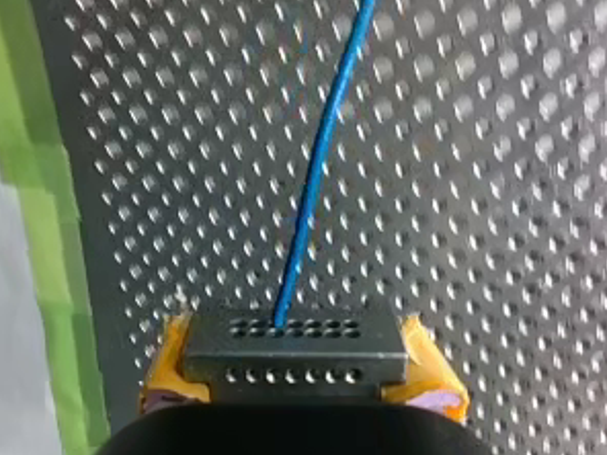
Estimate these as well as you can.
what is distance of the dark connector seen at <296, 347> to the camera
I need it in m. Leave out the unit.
0.111

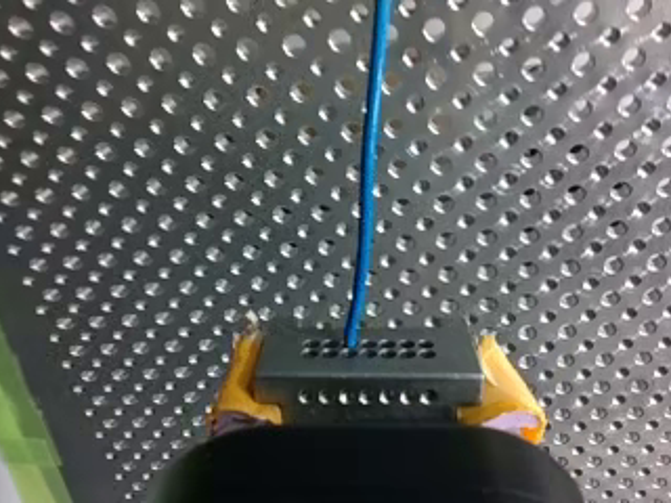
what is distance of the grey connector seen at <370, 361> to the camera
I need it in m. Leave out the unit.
0.113

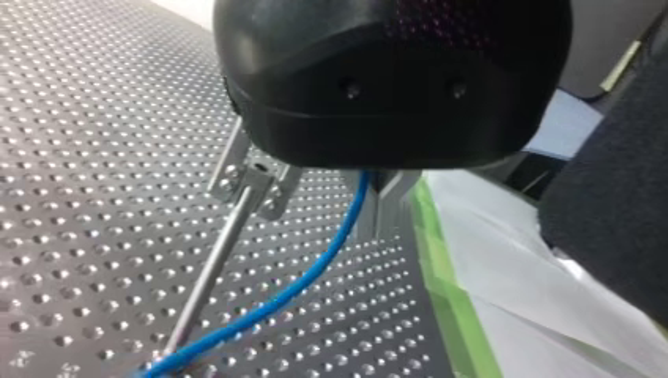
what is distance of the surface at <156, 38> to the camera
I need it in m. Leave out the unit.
0.628

